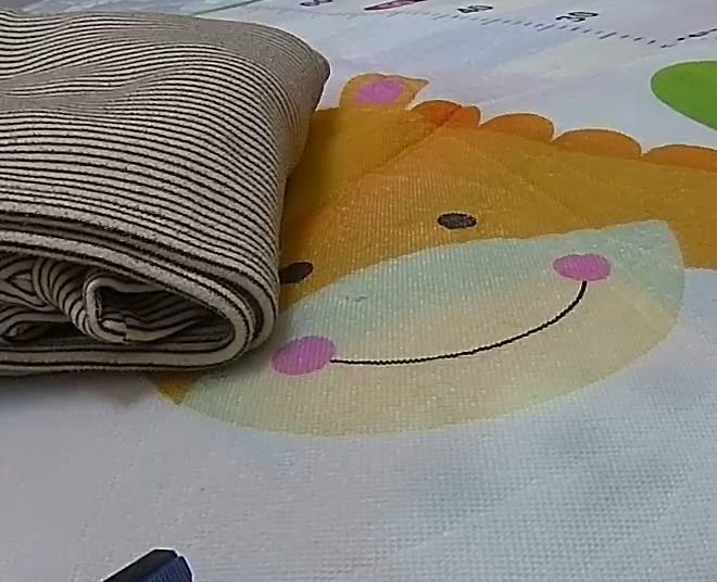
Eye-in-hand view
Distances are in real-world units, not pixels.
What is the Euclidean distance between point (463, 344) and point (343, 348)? 33 millimeters
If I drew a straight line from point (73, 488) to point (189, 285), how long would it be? 60 millimeters
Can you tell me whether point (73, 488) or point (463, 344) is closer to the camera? point (73, 488)
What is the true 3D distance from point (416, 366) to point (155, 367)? 75 millimeters
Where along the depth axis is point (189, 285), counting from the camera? 211 millimeters
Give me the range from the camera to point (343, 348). 224 millimeters
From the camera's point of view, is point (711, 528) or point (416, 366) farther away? point (416, 366)
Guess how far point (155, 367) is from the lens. 227 millimeters
